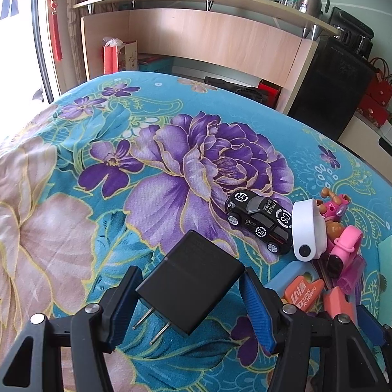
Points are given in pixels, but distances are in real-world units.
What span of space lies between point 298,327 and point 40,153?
0.270 m

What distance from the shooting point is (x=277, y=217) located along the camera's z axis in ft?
0.504

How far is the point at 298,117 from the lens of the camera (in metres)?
1.034

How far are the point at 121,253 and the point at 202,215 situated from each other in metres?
0.077

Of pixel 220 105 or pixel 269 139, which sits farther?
pixel 220 105

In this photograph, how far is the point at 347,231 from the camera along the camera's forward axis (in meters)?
0.135

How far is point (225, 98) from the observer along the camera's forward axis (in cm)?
31.9

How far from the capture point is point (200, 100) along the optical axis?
0.986ft

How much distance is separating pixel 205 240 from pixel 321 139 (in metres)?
0.309

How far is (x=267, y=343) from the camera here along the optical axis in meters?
0.059

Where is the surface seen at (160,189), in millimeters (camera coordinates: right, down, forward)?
(-32, -6, 183)

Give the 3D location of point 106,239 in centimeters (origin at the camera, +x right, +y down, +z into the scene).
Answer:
(-7.2, 3.4, 14.5)

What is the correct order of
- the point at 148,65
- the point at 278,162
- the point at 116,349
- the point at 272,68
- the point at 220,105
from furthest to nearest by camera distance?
the point at 148,65 > the point at 272,68 > the point at 220,105 > the point at 278,162 > the point at 116,349

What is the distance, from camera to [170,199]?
179 mm

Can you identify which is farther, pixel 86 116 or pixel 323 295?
pixel 86 116

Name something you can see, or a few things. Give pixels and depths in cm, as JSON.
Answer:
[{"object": "black wall charger", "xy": [191, 280], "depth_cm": 9.7}, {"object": "black toy car", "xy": [256, 220], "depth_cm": 15.8}]

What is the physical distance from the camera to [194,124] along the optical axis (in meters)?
0.255

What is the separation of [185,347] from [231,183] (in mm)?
156
